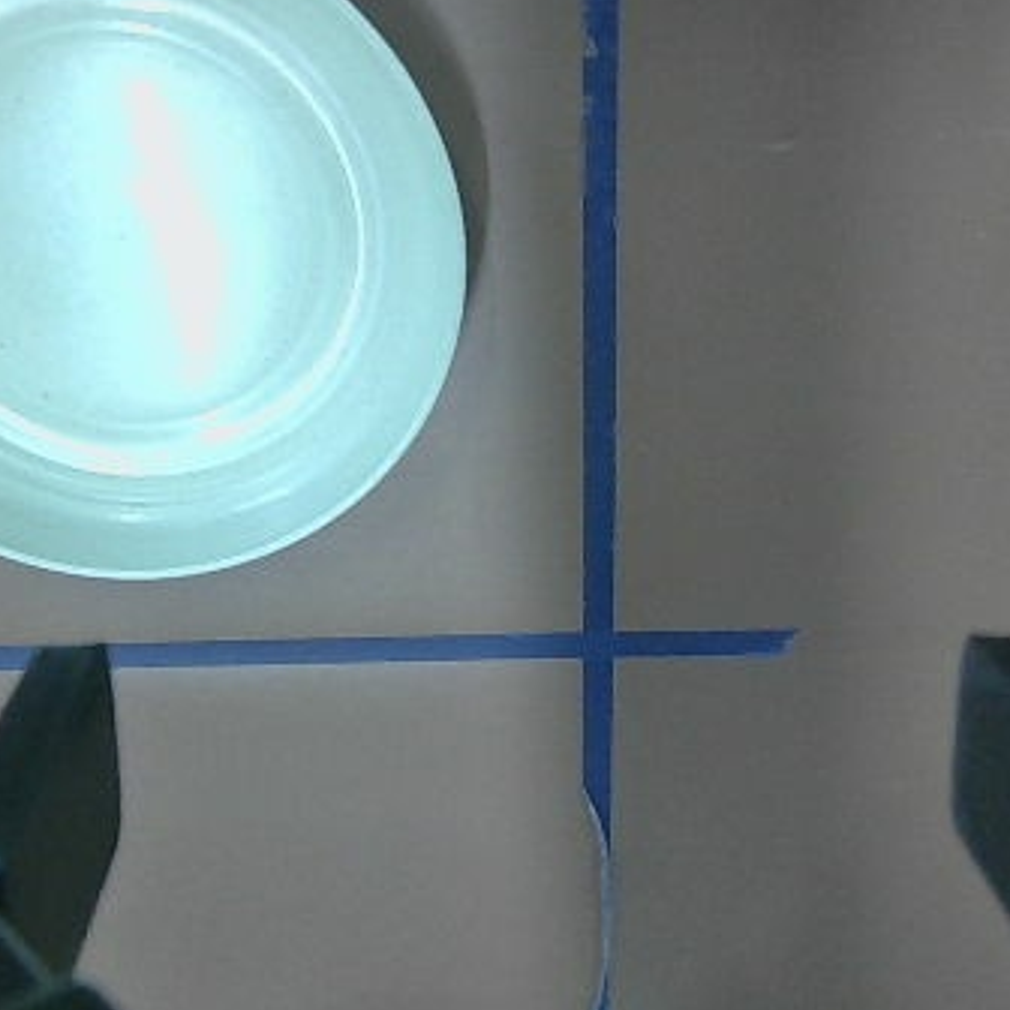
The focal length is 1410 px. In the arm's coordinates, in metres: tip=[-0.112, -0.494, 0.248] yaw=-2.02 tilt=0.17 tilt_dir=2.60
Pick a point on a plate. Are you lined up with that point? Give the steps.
Plate: at (97, 202)
Spot straight below the gripper: (505, 148)
Error right in the picture ~ -0.113 m
Error up in the picture ~ -0.012 m
Picture right, in the arm's axes = (cos(yaw), sin(yaw)) = (cos(-2.02), sin(-2.02)) = (-0.434, -0.901)
Picture up, in the arm's axes = (-sin(yaw), cos(yaw)) = (0.901, -0.434)
Move = error right * picture right + error up * picture up = -0.113 * (-0.434, -0.901) + (-0.012) * (0.901, -0.434) = (0.038, 0.107) m
Target = tip + move = (-0.112, -0.494) + (0.038, 0.107) = (-0.074, -0.387) m
Length of the move = sqrt(0.038**2 + 0.107**2) = 0.114 m
Lined up (within 0.02 m)? 0.114 >= 0.02, so no
